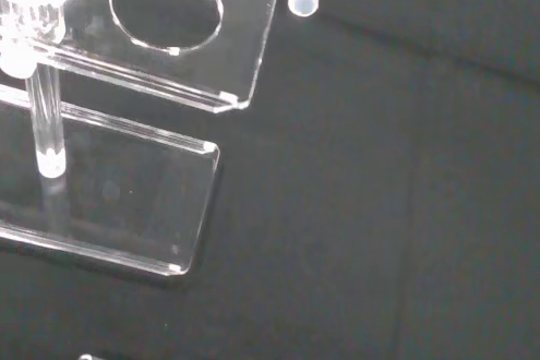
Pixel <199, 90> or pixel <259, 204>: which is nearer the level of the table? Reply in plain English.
The one that's lower is pixel <259, 204>.
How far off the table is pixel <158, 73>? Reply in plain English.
Measured up from the table, pixel <158, 73> is at 18.5cm.
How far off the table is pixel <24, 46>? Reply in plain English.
Relative to the table, the height of pixel <24, 46> is 18.1cm.
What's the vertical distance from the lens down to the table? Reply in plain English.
The lens's height over the table is 40.6cm.
